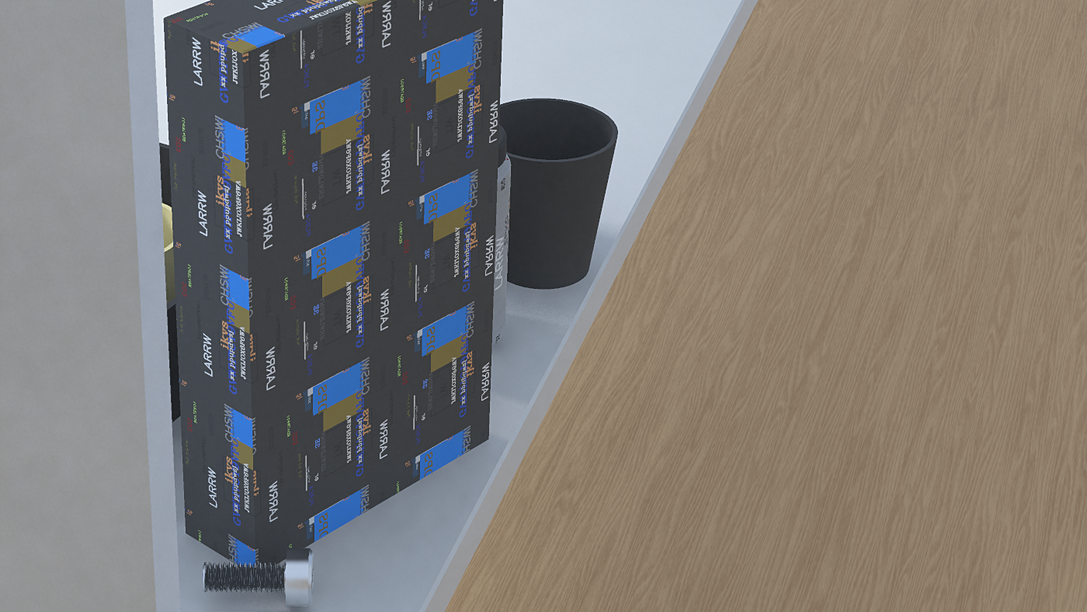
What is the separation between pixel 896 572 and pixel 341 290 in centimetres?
118.3

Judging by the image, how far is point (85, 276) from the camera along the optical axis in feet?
2.587

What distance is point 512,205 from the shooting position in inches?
59.91

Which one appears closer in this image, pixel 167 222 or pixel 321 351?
pixel 321 351

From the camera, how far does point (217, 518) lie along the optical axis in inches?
50.83

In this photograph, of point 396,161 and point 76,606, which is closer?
point 76,606

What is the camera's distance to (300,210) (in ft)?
3.956

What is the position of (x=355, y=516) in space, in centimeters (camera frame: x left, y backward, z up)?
(10.2, -133.4, -11.4)

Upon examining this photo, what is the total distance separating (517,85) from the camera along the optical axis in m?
1.810

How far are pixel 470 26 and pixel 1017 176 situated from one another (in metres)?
1.882

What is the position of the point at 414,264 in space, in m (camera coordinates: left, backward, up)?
(0.068, -1.292, 0.022)

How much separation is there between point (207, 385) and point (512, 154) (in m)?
0.382

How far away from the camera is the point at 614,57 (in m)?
1.857

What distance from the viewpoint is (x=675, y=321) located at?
270.0 cm

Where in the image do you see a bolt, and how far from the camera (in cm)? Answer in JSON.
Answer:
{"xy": [265, 578], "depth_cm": 125.6}

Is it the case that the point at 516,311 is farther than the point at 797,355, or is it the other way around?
the point at 797,355

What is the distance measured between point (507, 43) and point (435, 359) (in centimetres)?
58.3

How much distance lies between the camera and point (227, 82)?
1.149 m
